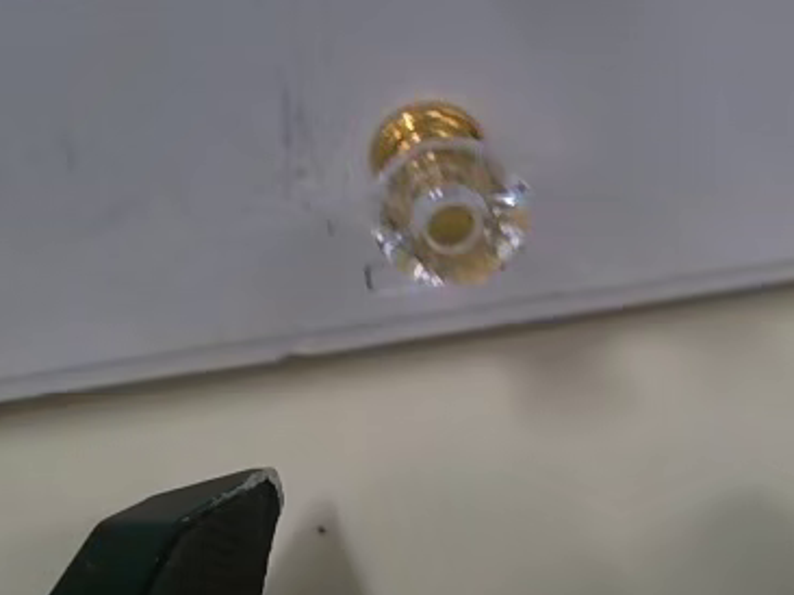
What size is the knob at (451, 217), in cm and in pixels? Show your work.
Actual span ≈ 2.2 cm
Opposite edges: (441, 103), (457, 282)
Apparent span = sqrt((457 - 441)^2 + (282 - 103)^2) = 180 px
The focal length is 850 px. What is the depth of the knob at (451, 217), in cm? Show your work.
Depth = focal length * actual span / apparent span = 850 * 2.2 / 180 = 10.4 cm
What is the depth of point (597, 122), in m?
0.104
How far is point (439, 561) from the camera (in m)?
0.108
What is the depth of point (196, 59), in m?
0.090
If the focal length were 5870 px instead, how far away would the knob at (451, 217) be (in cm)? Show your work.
Depth = focal length * actual span / apparent span = 5870 * 2.2 / 180 = 71.7 cm
